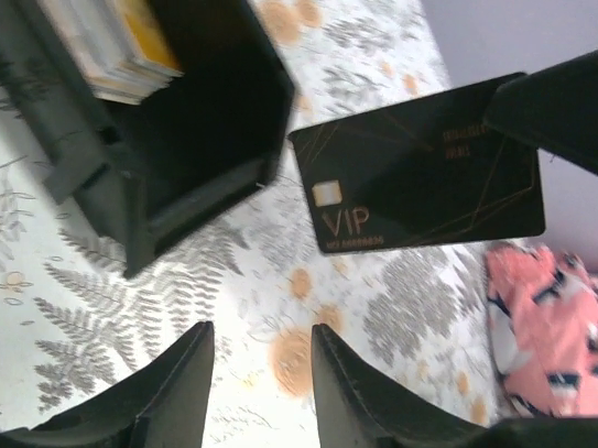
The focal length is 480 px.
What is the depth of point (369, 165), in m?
0.159
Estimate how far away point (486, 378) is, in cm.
48.8
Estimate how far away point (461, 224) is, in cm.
15.8
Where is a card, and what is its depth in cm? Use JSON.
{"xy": [421, 181], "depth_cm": 15.7}
